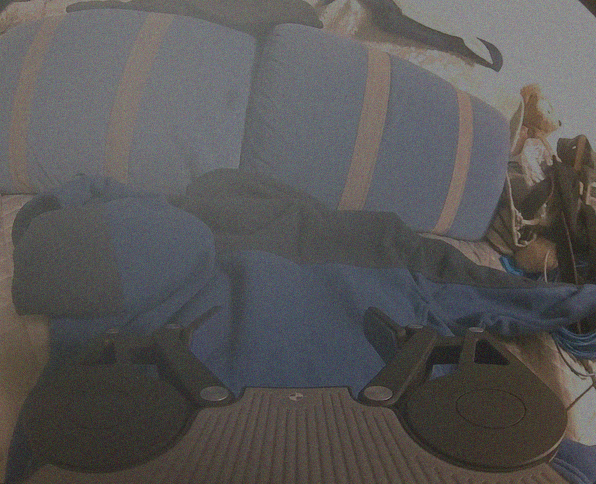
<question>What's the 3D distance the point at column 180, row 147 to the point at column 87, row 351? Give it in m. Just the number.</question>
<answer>0.328</answer>
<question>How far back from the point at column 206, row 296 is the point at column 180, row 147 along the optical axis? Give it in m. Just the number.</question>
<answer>0.100</answer>
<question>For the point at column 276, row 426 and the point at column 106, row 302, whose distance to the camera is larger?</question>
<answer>point at column 106, row 302</answer>
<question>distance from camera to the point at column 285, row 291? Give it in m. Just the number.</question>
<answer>0.266</answer>
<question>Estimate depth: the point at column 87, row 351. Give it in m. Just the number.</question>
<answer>0.068</answer>
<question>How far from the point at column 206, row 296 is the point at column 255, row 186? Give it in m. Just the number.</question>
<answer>0.173</answer>
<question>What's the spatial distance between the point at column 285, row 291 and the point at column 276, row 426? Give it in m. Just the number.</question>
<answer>0.217</answer>
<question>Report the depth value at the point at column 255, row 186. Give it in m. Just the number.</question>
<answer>0.352</answer>
